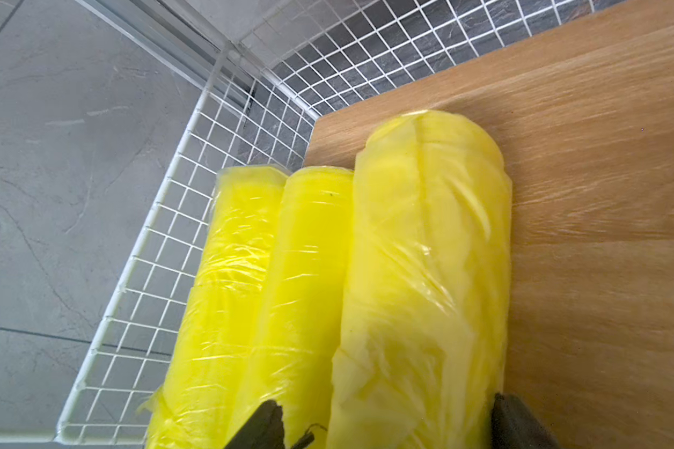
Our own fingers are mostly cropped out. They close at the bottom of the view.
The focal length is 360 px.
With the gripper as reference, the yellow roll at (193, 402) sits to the left.
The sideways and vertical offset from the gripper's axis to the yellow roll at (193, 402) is 7.2 cm to the left and 2.8 cm down.
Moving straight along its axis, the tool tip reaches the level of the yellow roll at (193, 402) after 2.8 cm.
